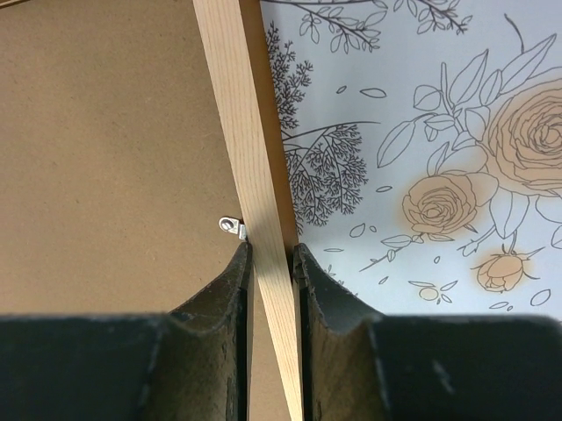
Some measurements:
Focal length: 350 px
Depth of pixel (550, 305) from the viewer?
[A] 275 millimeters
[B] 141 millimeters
B
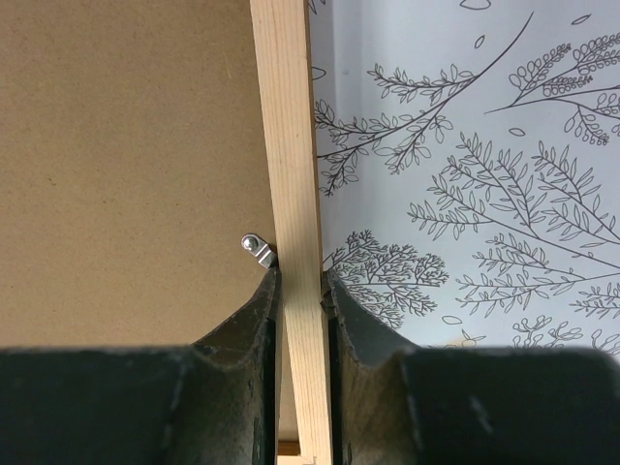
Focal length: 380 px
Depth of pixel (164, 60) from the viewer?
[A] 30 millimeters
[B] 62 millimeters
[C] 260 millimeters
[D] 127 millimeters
D
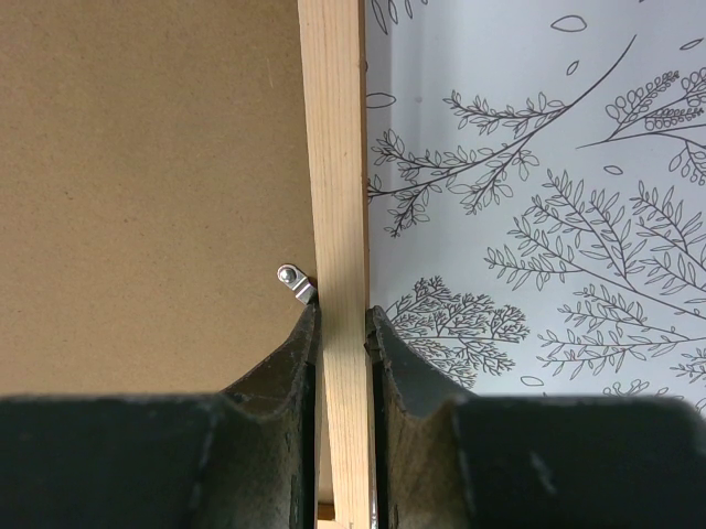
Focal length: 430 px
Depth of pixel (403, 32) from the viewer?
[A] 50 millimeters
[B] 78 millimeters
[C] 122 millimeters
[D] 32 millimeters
C
